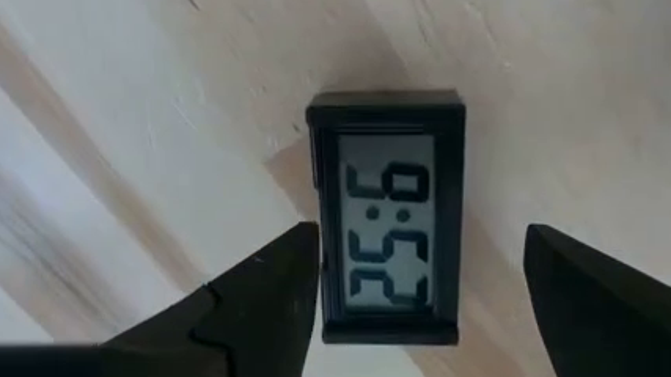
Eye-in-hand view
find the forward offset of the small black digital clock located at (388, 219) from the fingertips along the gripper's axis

0.7 centimetres

